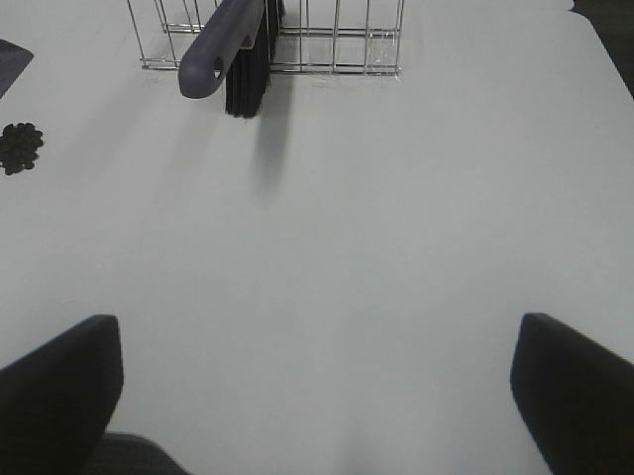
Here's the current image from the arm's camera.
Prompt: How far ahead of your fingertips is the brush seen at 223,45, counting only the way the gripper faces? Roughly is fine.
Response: It's 29 cm.

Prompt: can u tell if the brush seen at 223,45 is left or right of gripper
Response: Left, I think.

